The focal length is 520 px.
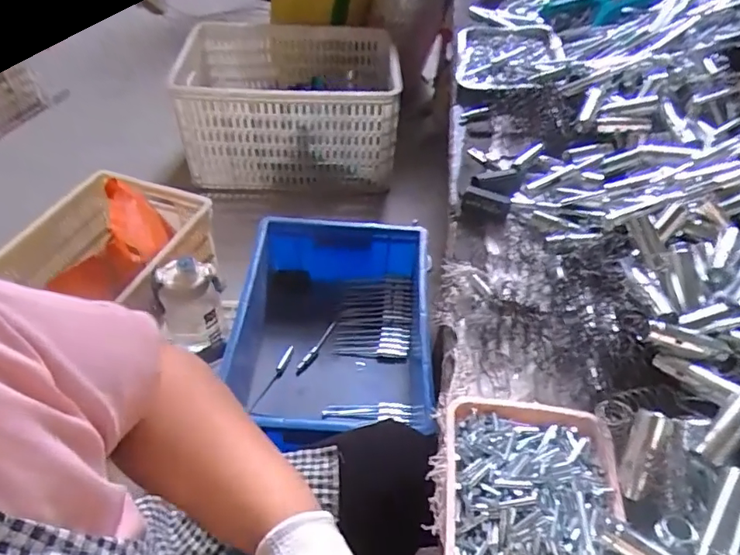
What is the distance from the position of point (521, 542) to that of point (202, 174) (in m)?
1.45

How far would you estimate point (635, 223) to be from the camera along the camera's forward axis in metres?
0.59

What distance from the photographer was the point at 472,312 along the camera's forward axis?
1.887 feet

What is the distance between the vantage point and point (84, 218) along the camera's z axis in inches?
45.17

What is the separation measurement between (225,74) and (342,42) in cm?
41.5

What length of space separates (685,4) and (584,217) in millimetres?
447

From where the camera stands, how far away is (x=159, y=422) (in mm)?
344

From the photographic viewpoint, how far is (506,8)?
112.2cm

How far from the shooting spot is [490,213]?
66.7 cm

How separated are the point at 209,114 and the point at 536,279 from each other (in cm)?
123.2

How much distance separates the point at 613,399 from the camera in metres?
0.44

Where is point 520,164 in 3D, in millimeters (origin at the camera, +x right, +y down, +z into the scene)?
(219, -164, 760)

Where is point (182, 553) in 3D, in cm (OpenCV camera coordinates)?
(-18.3, 26.9, 50.8)

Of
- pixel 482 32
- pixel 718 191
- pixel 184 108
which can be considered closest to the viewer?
pixel 718 191

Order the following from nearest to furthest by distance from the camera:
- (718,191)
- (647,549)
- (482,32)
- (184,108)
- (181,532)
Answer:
1. (647,549)
2. (181,532)
3. (718,191)
4. (482,32)
5. (184,108)

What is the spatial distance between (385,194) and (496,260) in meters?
0.93

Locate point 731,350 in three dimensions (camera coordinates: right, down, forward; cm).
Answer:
(32.5, 6.6, 46.8)

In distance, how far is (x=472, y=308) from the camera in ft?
1.89

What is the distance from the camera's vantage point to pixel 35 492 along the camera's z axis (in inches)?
8.87

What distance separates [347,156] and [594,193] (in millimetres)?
984

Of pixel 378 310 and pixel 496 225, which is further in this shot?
pixel 378 310

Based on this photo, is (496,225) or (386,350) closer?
(496,225)

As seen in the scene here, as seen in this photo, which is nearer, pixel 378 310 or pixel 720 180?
pixel 720 180
